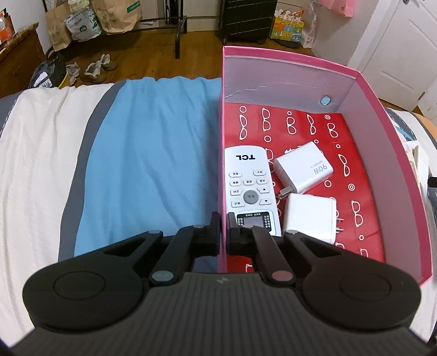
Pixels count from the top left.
distance from camera to the spot at pixel (103, 72)?
(1) 525 mm
(2) 3037 mm
(3) 942 mm
(4) 1691 mm
Answer: 3
farther from camera: the white TCL remote @ (250, 186) than the wooden floor @ (153, 52)?
(1) No
(2) Yes
Answer: 1
The spot at pixel (147, 63) vs the pink box @ (393, 175): how much deeper into the scene is the first?
(1) 1792 mm
(2) 868 mm
(3) 3701 mm
Answer: 2
How far into the scene is the spot at pixel (80, 231), counting from the camera?
(1) 205 mm
(2) 470 mm
(3) 711 mm
(4) 311 mm
Answer: 1
How far off is the spot at pixel (70, 183) from whoever took this picture?
(1) 124 mm
(2) 438 mm
(3) 66 mm
(4) 233 mm
Answer: 4
Is the spot at pixel (176, 66) in excess of 2000 mm from the lens?
(1) Yes
(2) No
Answer: 2
Looking at this photo, what's the depth of the spot at pixel (164, 32)?
(1) 1255 mm
(2) 634 mm
(3) 321 mm
(4) 162 mm
Answer: 1
Now find how far the spot at pixel (164, 32) is from the pink box @ (393, 175).
(1) 1632 mm
(2) 3303 mm
Answer: 1
